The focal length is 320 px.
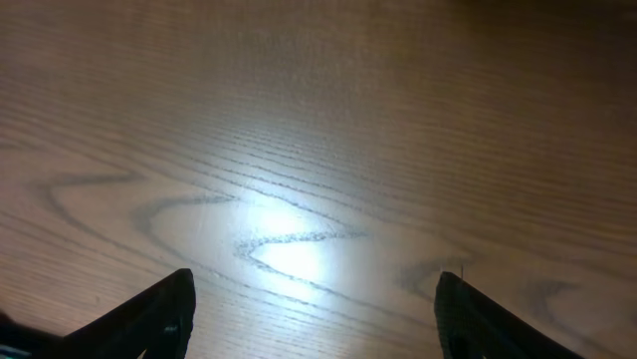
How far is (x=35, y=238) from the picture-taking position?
0.305 m

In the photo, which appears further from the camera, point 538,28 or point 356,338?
point 356,338

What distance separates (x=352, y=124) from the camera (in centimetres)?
23.5

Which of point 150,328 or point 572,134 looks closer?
point 150,328

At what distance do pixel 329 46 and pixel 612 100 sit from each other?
188mm

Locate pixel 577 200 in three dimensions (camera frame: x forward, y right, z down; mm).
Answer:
(227, 186, 16)

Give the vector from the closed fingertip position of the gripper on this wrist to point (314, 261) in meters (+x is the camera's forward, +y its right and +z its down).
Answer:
(0.175, -0.001, 0.035)

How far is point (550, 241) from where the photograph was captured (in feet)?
0.779

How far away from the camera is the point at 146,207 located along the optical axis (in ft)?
0.912

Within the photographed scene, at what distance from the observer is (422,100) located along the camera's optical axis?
22.4 cm

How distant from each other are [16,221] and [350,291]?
0.318 meters

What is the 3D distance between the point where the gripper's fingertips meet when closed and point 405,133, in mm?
165

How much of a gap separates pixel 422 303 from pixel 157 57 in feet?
0.936

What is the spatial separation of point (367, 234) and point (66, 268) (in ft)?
0.953

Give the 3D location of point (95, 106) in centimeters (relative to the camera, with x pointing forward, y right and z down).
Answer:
(25.9, -17.9, -5.8)

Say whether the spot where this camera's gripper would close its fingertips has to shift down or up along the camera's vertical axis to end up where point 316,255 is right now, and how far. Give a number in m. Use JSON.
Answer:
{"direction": "down", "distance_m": 0.030}

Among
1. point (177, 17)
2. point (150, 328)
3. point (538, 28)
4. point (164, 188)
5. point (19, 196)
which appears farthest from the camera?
point (19, 196)

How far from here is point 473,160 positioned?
0.754 ft

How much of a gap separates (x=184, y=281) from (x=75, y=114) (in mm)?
253

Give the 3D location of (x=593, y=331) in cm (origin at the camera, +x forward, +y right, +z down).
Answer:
(25.1, 21.8, 12.1)

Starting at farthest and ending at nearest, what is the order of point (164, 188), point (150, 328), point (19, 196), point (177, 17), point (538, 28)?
point (19, 196), point (164, 188), point (177, 17), point (538, 28), point (150, 328)

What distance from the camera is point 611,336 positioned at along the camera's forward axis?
250 mm

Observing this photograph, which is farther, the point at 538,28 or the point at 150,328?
the point at 538,28

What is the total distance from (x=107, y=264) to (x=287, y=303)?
0.173m

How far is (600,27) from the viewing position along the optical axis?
19.8 cm

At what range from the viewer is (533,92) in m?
0.213

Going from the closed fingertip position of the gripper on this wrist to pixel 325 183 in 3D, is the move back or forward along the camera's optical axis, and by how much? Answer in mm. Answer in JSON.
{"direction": "forward", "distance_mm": 155}
